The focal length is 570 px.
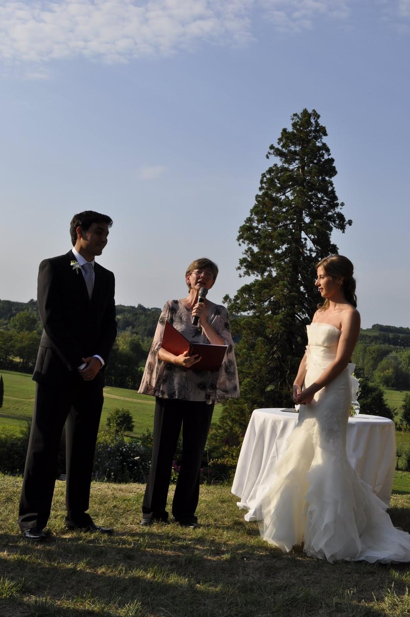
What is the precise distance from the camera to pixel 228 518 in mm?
5598

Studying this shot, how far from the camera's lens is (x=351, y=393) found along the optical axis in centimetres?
479

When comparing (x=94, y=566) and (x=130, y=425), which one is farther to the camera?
(x=130, y=425)

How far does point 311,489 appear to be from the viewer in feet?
14.8

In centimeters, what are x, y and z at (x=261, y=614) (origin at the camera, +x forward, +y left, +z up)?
(318, -31, -169)

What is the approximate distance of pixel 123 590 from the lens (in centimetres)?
341

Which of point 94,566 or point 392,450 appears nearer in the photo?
point 94,566

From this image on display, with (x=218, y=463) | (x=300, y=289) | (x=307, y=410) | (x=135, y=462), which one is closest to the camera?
(x=307, y=410)

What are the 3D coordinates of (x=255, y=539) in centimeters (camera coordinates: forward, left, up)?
(485, -42, -195)

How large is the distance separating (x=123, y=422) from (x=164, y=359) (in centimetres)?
2500

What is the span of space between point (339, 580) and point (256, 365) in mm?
13970

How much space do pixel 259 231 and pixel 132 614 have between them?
1723 centimetres

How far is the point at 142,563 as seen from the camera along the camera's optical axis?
3930 millimetres

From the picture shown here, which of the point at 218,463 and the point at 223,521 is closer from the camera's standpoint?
the point at 223,521

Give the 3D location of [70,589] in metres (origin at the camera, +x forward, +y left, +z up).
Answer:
(3.37, 0.79, -1.65)

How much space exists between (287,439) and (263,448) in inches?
53.2

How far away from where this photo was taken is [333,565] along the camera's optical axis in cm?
420

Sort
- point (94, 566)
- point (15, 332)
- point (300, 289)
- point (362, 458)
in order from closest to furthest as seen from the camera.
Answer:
point (94, 566) < point (362, 458) < point (300, 289) < point (15, 332)

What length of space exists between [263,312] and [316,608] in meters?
15.6

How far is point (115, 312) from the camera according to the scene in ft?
16.8

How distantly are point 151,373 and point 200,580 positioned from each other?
1868 mm

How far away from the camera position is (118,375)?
163 ft

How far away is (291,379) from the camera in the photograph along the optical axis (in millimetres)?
17938
